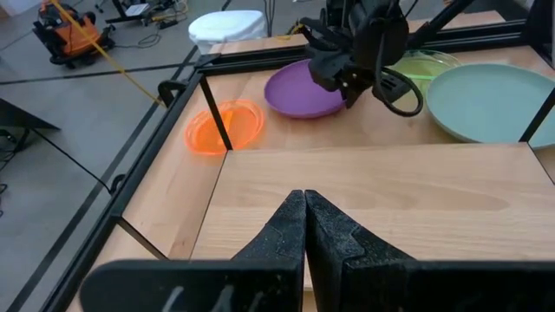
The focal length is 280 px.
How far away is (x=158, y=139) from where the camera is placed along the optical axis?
54.6 centimetres

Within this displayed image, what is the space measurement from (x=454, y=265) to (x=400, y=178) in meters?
0.341

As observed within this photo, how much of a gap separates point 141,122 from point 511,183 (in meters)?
2.316

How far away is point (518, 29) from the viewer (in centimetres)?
58.1

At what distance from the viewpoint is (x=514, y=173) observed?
0.325 m

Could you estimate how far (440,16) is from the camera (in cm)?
55.4

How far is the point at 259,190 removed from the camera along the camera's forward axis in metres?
0.378

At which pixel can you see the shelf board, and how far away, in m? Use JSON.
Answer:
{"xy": [373, 191], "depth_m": 0.346}

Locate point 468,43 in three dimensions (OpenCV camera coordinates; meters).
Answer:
(0.393, -0.241, 0.579)

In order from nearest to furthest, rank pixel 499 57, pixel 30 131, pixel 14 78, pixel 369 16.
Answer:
pixel 369 16
pixel 499 57
pixel 30 131
pixel 14 78

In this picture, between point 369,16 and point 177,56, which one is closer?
point 369,16

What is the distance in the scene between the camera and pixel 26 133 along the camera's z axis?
2266mm

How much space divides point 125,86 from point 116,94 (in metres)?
0.130

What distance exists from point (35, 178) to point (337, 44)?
239.2 centimetres

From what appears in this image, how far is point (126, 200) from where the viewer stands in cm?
45.8

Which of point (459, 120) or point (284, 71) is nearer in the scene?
point (459, 120)

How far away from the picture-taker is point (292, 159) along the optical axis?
1.326 feet

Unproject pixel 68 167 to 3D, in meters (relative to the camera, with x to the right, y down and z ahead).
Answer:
(-1.495, 0.061, 1.970)
